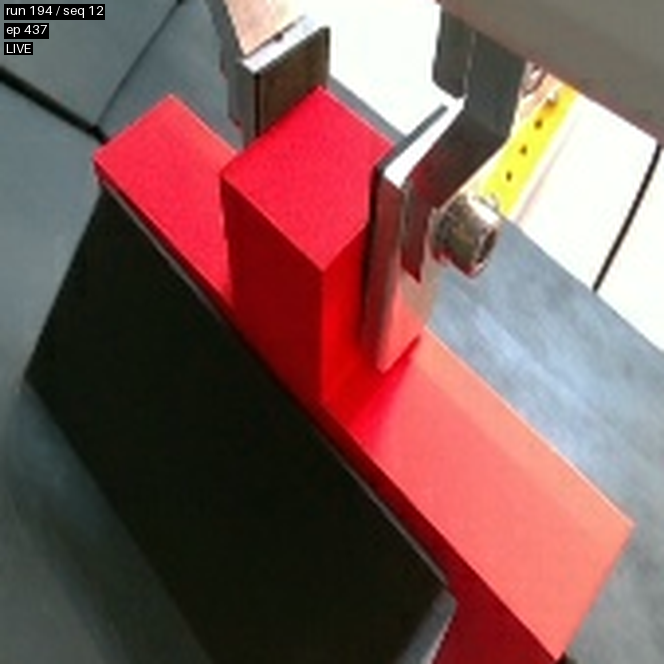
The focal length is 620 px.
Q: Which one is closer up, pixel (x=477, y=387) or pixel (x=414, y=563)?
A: Pixel (x=414, y=563), I think.
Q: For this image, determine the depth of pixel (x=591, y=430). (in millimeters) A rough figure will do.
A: Somewhere near 393 millimeters.
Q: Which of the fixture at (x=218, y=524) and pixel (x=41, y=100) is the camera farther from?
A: It's pixel (x=41, y=100).
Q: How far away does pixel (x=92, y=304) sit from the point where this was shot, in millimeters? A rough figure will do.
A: Approximately 166 millimeters.
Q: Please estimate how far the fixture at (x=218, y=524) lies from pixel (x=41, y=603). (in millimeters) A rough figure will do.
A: That's roughly 41 millimeters.
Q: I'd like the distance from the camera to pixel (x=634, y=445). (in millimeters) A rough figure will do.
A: Pixel (x=634, y=445) sits about 391 millimeters away.
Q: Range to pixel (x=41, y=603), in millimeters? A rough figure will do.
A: 117 millimeters from the camera.
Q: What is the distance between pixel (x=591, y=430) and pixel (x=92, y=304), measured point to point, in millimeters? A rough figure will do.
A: About 326 millimeters, straight-line.
